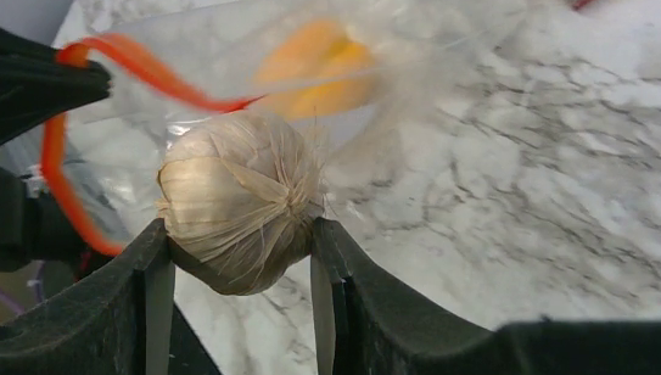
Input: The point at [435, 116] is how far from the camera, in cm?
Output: 35.2 centimeters
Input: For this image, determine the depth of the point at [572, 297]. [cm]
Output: 30.0 centimeters
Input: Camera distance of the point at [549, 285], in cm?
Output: 30.7 centimeters
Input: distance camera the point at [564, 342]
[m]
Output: 0.035 meters
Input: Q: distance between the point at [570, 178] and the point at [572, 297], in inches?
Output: 2.5 inches
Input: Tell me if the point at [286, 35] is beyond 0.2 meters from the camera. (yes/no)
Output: yes
